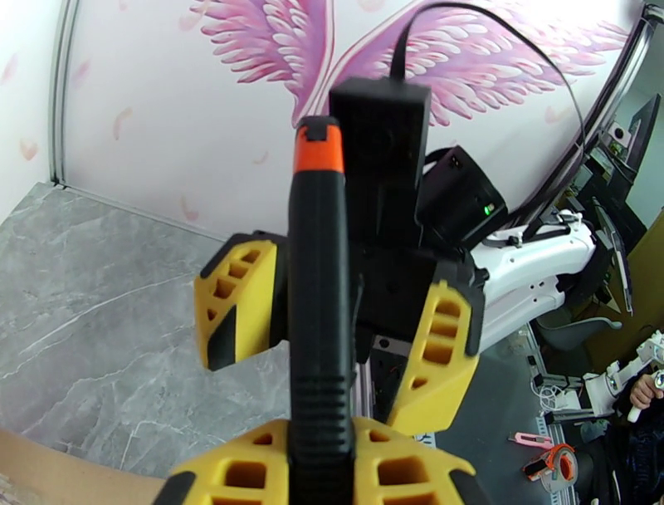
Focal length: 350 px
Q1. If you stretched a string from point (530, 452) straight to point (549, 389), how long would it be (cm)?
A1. 22.5 cm

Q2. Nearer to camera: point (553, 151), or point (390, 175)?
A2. point (390, 175)

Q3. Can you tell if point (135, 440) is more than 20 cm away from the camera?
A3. yes

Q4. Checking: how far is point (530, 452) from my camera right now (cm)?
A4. 55.2 cm

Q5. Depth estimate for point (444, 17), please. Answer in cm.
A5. 43.4 cm

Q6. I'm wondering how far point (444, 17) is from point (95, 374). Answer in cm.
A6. 74.9 cm

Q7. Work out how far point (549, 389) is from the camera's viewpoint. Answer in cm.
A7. 70.9 cm

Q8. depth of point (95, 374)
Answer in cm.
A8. 37.3 cm

